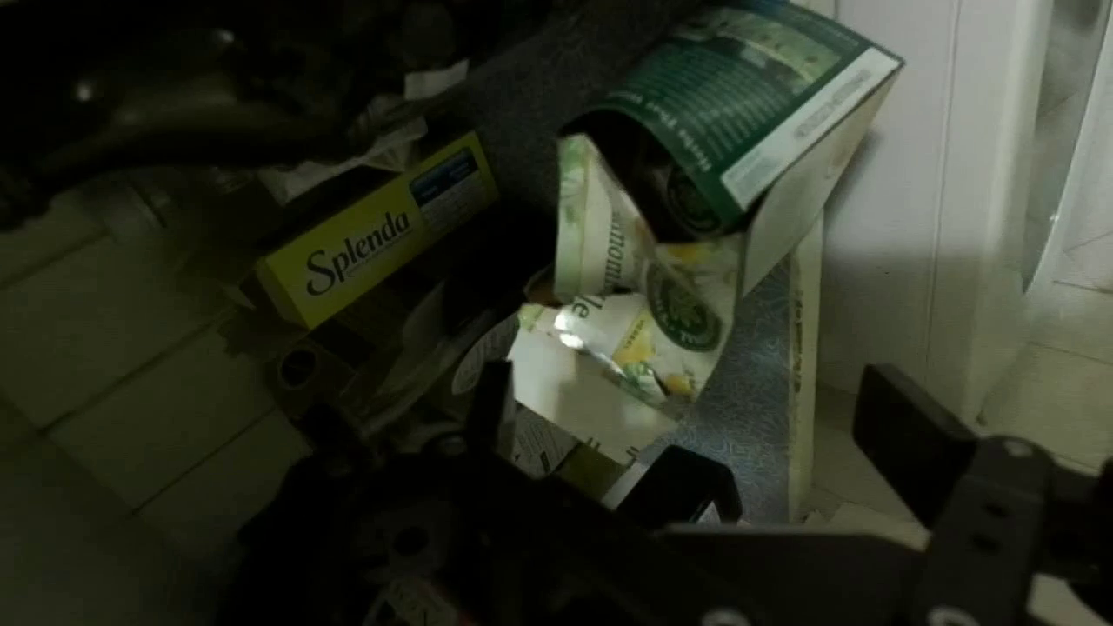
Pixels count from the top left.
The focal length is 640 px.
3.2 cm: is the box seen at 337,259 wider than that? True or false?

True

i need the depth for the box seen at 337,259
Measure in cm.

34.6

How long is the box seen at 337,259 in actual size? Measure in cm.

15.0

